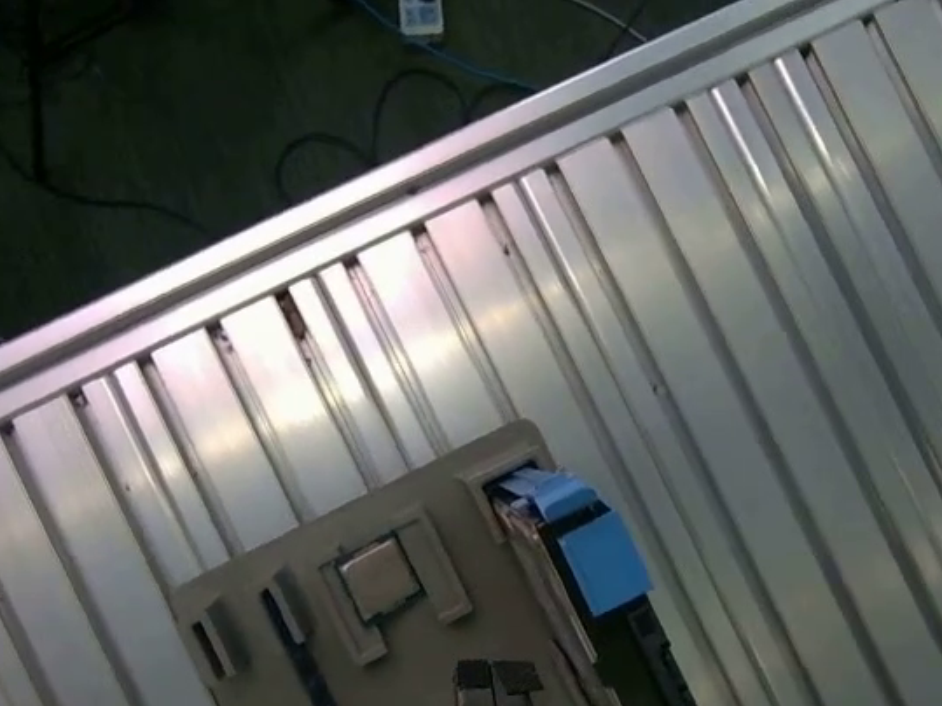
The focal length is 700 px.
Tell me the width of the processor chip in the real world.
Answer: A grasp on the processor chip requires a jaw opening of about 3.3 centimetres.
Depth to the processor chip, please.
Answer: From the lens, the processor chip is about 34.4 centimetres away.
